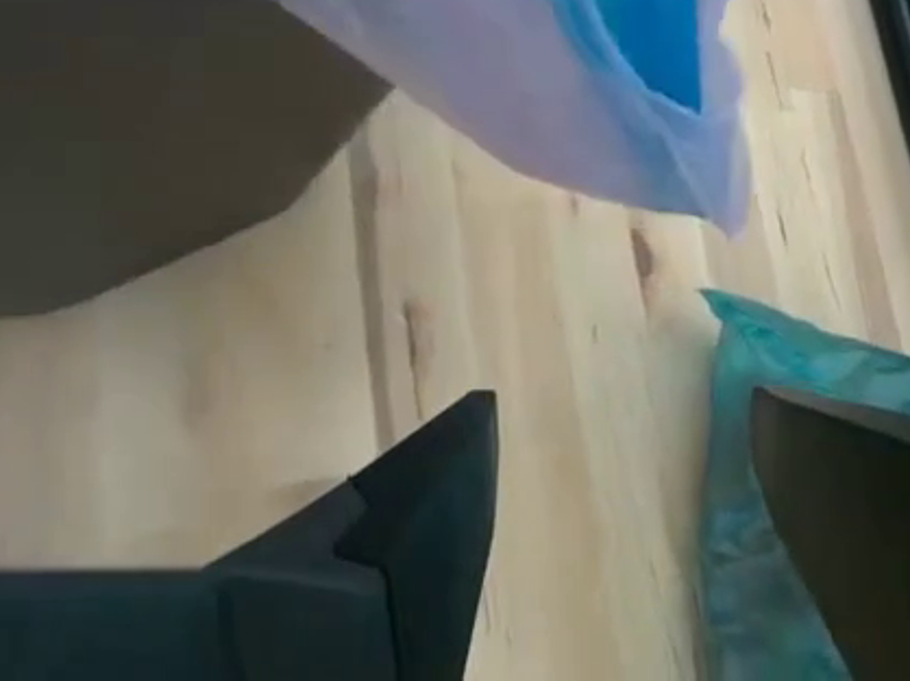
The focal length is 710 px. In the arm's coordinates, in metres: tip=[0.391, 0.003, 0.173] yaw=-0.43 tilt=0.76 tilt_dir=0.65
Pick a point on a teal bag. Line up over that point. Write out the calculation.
Teal bag: at (806, 353)
Going straight down, the gripper lands at: (387, 469)
Gap right in the picture ~ 0.165 m
Gap up in the picture ~ 0.049 m
Picture right, in the arm's axes = (cos(yaw), sin(yaw)) = (cos(-0.43), sin(-0.43)) = (0.909, -0.417)
Picture up, in the arm's axes = (-sin(yaw), cos(yaw)) = (0.417, 0.909)
Move = gap right * picture right + gap up * picture up = 0.165 * (0.909, -0.417) + 0.049 * (0.417, 0.909) = (0.170, -0.024) m
Target = tip + move = (0.391, 0.003) + (0.170, -0.024) = (0.561, -0.021) m
Distance to move = sqrt(0.170**2 + (-0.024)**2) = 0.172 m
Lined up already (within 0.02 m)? 0.172 >= 0.02, so no
